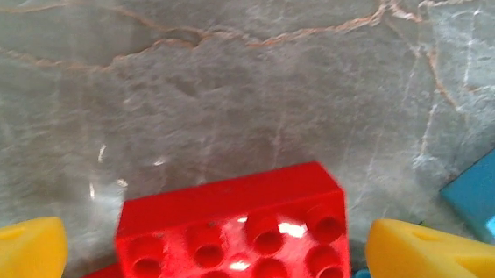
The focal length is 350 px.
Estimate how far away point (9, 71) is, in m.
0.09
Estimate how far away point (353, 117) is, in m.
0.11
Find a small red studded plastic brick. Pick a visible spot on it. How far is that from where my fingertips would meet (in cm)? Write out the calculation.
Where the fingertips would meet: pixel (215, 235), depth ≈ 9.4 cm
Small red studded plastic brick: pixel (212, 247), depth ≈ 9.3 cm
Forward = object depth − fingertip depth = 9.3 − 9.4 = -0.1 cm
Right of the fingertips ≈ -0.1 cm
Down from the fingertips ≈ 0.3 cm
Total distance = √(forward² + right² + down²) = √((-0.1)² + (-0.1)² + 0.3²) = 0.3 cm
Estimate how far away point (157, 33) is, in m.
0.10
